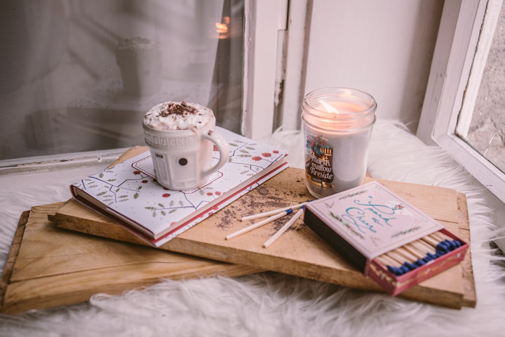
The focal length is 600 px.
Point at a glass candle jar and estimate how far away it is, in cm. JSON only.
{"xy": [337, 138], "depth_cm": 58.9}
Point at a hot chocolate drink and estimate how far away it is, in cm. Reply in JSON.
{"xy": [184, 144], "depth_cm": 57.0}
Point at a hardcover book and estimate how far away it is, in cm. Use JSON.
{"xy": [176, 207], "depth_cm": 58.4}
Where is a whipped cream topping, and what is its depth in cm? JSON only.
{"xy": [178, 116], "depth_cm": 57.7}
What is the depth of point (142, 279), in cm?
55.3
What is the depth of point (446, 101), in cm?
80.2
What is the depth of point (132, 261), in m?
0.568
